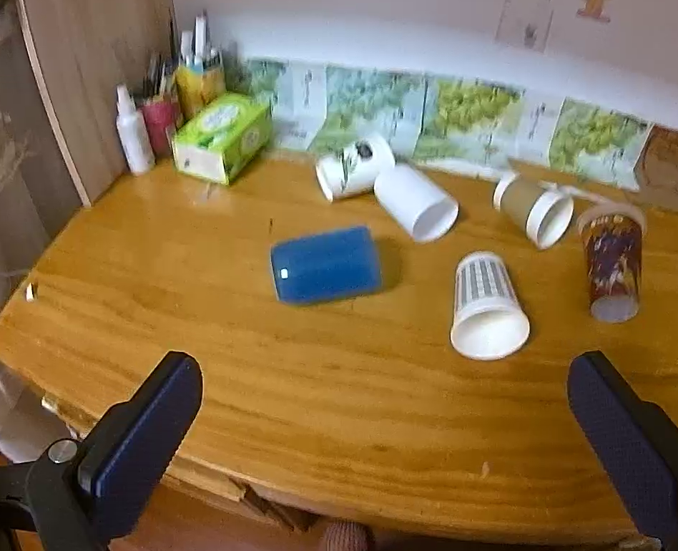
| viewer distance to the white checked paper cup | 35.5 centimeters |
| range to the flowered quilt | no flowered quilt visible |
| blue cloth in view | no |
| the dark printed cup distance to camera | 38.5 centimeters |
| blue cup pixel | 322,263 |
| camera-to-wooden desk at 308,396 distance | 37.7 centimeters |
